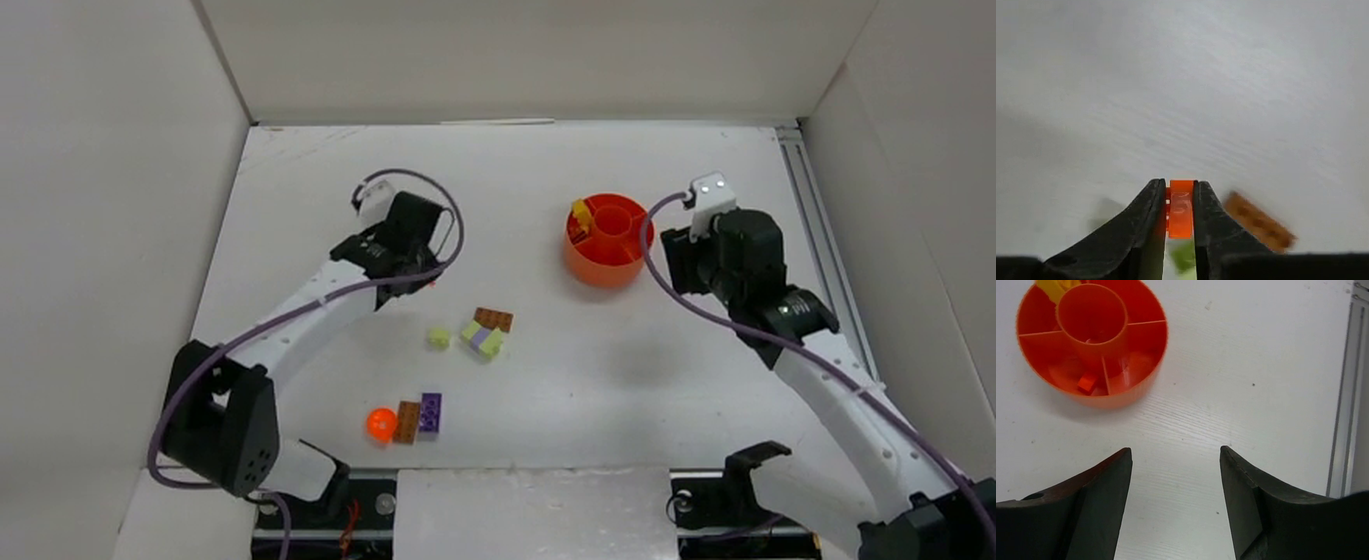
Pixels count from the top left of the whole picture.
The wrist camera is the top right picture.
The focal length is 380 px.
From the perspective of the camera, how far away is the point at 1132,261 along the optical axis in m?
0.074

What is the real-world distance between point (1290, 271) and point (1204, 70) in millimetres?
226

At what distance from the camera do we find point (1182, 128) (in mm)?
255

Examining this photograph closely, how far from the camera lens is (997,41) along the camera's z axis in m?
0.214

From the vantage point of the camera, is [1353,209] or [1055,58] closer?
[1055,58]

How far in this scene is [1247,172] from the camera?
0.907ft

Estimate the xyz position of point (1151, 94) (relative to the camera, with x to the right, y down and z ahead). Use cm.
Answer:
(-1.9, -2.9, 24.4)

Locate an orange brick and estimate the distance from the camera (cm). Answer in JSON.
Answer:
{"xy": [1182, 216], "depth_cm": 13.1}

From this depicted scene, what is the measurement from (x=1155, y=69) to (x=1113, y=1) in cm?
4.7

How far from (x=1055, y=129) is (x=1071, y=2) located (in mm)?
74

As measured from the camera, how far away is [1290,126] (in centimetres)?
27.8

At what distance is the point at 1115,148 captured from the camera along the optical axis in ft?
0.805

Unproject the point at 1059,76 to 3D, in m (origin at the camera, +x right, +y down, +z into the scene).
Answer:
(-0.072, -0.037, 0.227)

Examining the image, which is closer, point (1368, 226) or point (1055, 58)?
point (1055, 58)

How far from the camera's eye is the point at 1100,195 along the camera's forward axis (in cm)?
25.0

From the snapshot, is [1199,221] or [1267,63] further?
[1267,63]

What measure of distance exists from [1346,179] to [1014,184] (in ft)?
0.802

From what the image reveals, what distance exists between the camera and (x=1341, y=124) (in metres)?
0.290
